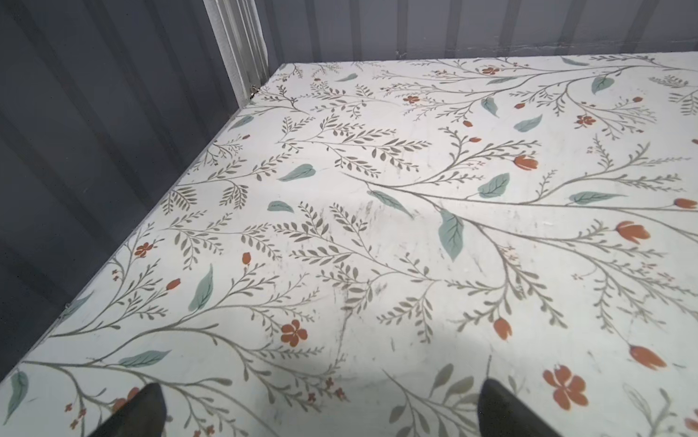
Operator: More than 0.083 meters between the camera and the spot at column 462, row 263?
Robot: Yes.
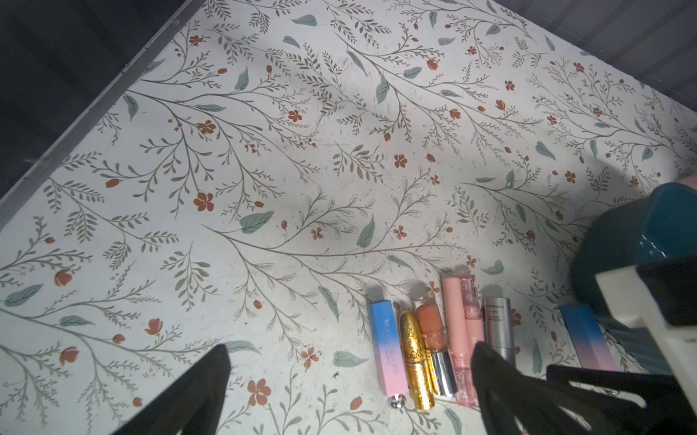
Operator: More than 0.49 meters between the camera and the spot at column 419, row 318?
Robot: No.
